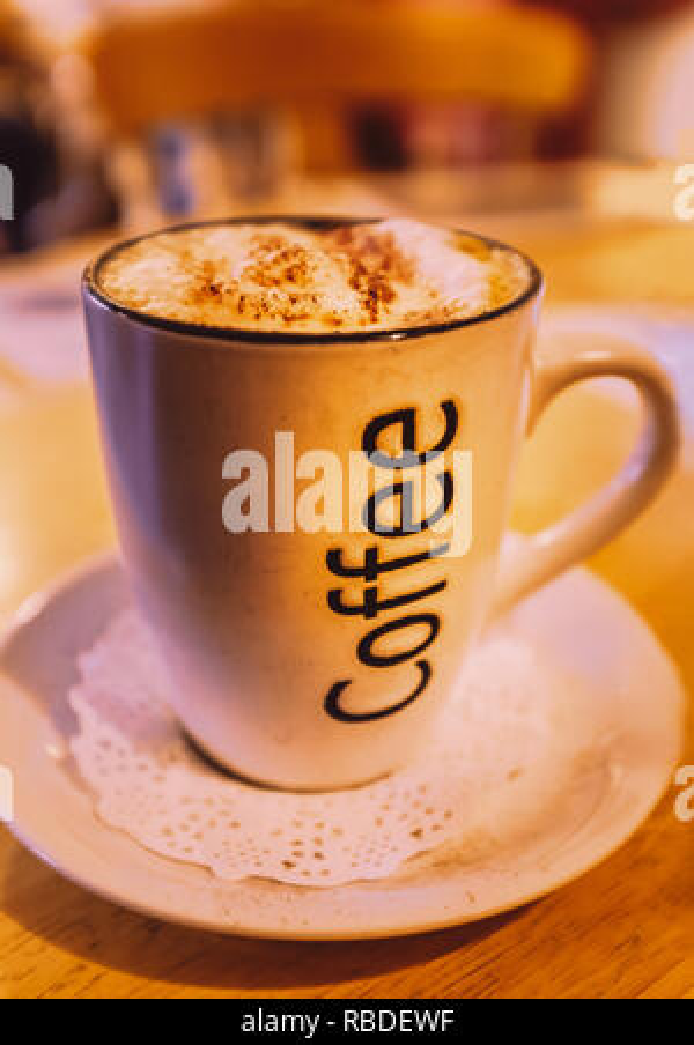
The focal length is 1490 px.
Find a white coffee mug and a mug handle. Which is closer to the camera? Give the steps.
White coffee mug: pixel (350, 586), depth ≈ 28.4 cm
Mug handle: pixel (623, 486), depth ≈ 32.3 cm
Depths: 28.4 < 32.3
Answer: white coffee mug
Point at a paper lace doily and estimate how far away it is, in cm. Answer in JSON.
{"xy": [315, 828], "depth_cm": 29.4}
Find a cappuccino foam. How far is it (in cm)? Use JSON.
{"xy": [313, 276], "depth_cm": 28.5}
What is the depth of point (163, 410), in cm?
27.4
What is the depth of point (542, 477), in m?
0.427
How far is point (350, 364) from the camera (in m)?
0.261
